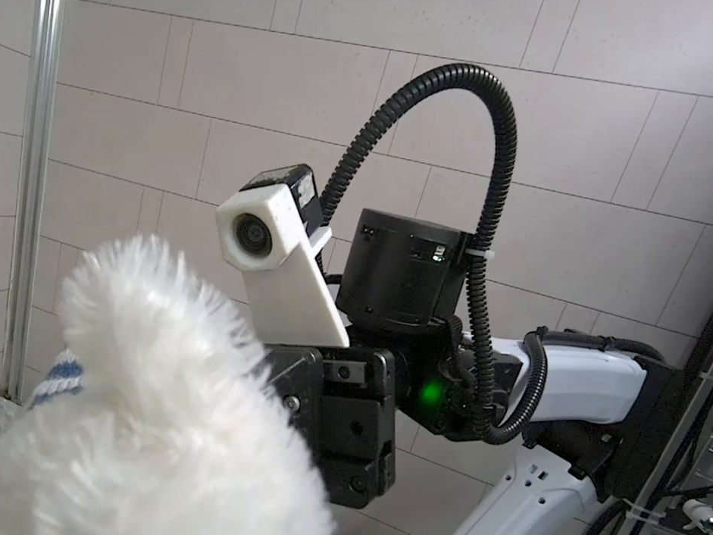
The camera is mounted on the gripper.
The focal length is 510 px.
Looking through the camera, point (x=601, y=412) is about 48 cm away.
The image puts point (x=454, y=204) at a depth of 80 cm.
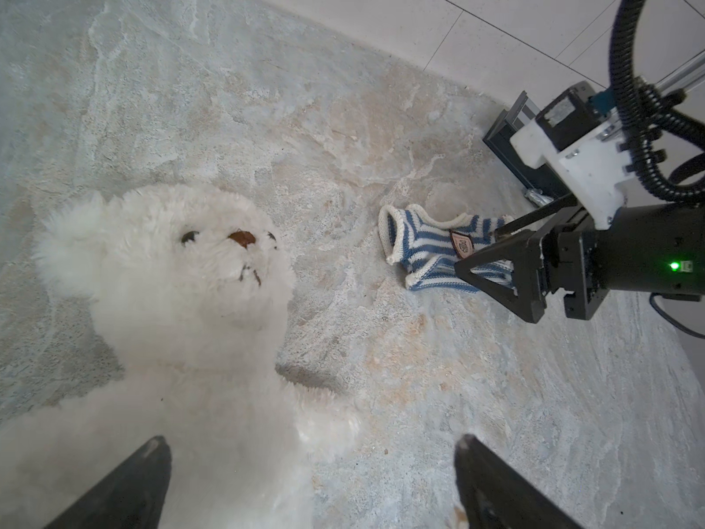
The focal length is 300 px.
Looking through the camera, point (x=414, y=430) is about 27 cm away.
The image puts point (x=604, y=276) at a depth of 25 cm.
